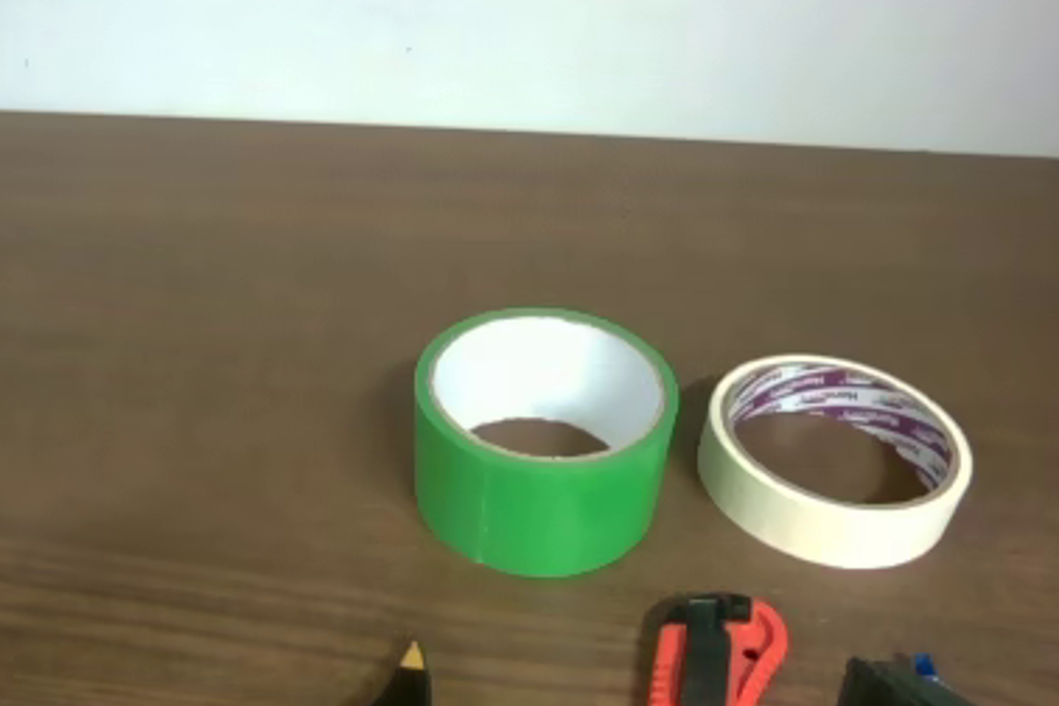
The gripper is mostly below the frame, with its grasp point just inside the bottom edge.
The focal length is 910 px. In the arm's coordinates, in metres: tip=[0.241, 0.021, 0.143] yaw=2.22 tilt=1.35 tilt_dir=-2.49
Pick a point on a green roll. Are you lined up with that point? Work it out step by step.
Green roll: pixel (539, 514)
Where the gripper would land if it went straight down: below the picture
Gap right in the picture ≈ 0.039 m
Gap up in the picture ≈ 0.150 m
Picture right, in the arm's axes = (cos(yaw), sin(yaw)) = (cos(2.22), sin(2.22)) = (-0.605, 0.797)
Picture up, in the arm's axes = (-sin(yaw), cos(yaw)) = (-0.797, -0.605)
Move = gap right × picture right + gap up × picture up = 0.039 × (-0.605, 0.797) + 0.150 × (-0.797, -0.605) = (-0.143, -0.060) m
Goal = tip + move = (0.241, 0.021) + (-0.143, -0.060) = (0.098, -0.039) m
Length of the move = √((-0.143)² + (-0.060)²) = 0.155 m
Lined up (within 0.02 m)? 0.155 ≥ 0.02, so no
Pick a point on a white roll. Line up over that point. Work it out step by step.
White roll: pixel (850, 536)
Where the gripper would land if it went straight down: below the picture
Gap right in the picture ≈ 0.146 m
Gap up in the picture ≈ 0.154 m
Picture right, in the arm's axes = (cos(yaw), sin(yaw)) = (cos(2.22), sin(2.22)) = (-0.605, 0.797)
Picture up, in the arm's axes = (-sin(yaw), cos(yaw)) = (-0.797, -0.605)
Move = gap right × picture right + gap up × picture up = 0.146 × (-0.605, 0.797) + 0.154 × (-0.797, -0.605) = (-0.211, 0.023) m
Goal = tip + move = (0.241, 0.021) + (-0.211, 0.023) = (0.030, 0.044) m
Length of the move = √((-0.211)² + 0.023²) = 0.212 m
Lined up before moving (within 0.02 m)? 0.212 ≥ 0.02, so no
